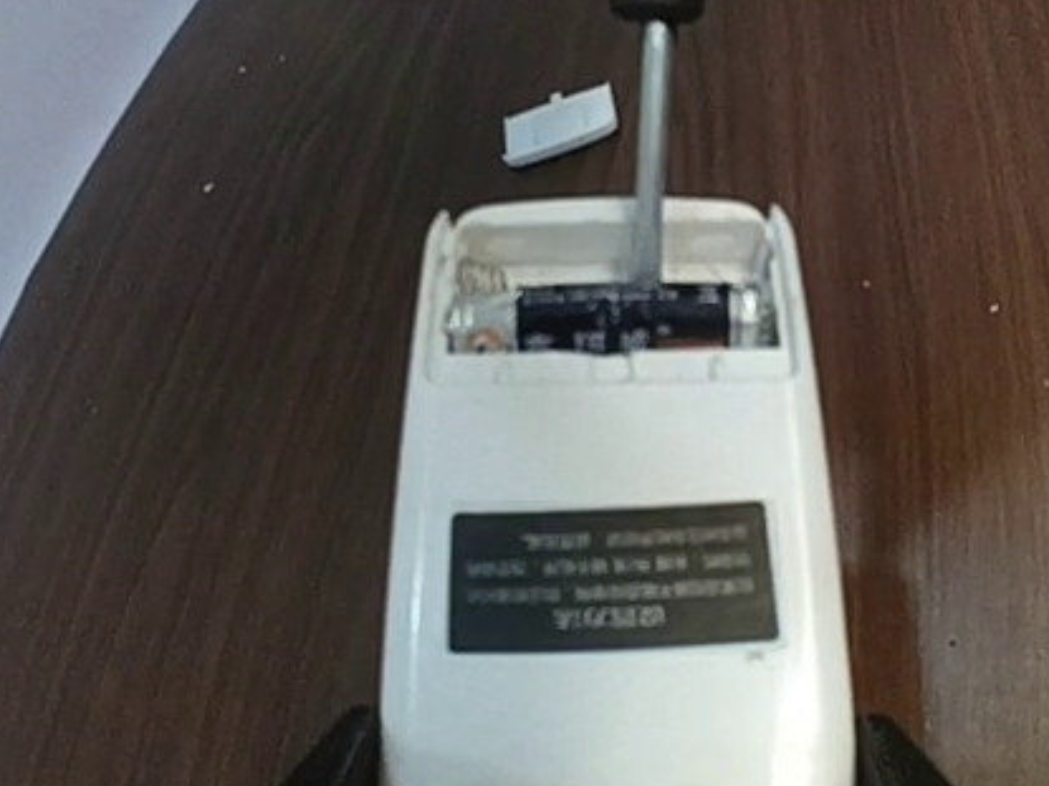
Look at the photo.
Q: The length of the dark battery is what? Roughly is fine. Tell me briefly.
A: Maybe 28mm.
